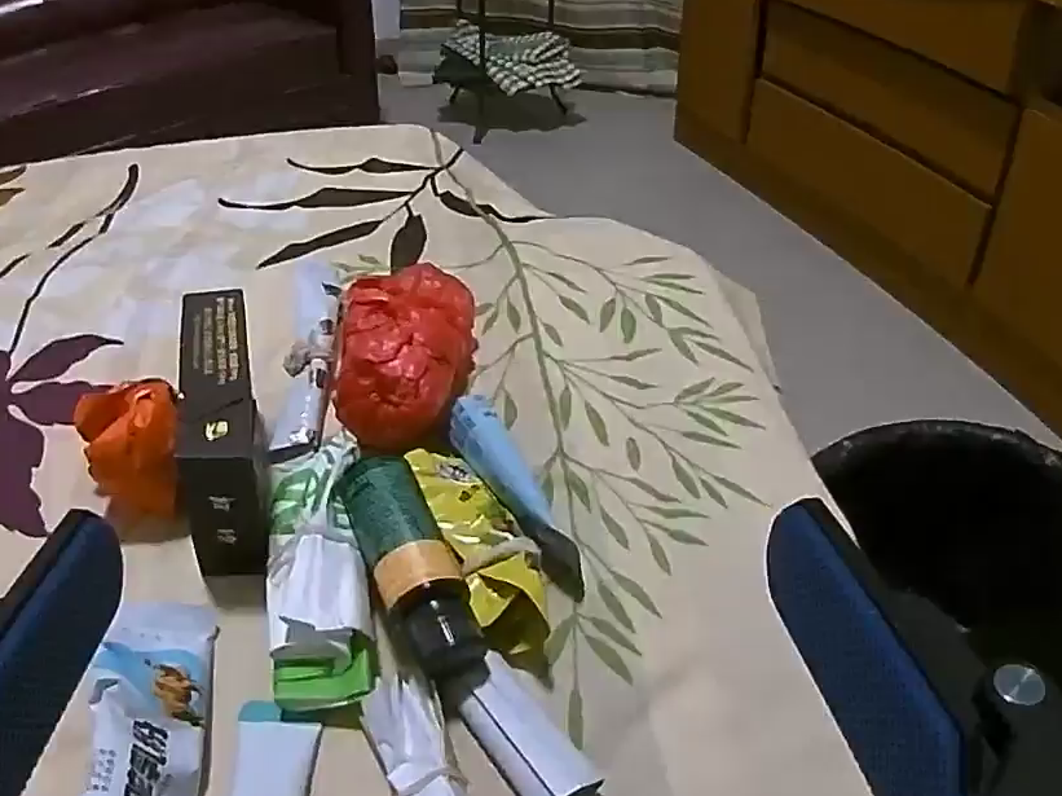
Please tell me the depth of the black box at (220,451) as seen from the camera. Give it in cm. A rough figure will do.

21 centimeters

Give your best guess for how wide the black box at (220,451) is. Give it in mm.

25 millimeters

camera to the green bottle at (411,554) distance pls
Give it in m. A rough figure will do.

0.21 meters

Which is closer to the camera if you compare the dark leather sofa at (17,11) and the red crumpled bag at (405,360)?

The red crumpled bag

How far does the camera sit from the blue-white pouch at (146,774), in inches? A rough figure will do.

6 inches

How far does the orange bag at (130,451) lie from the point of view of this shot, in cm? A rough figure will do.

24 centimeters

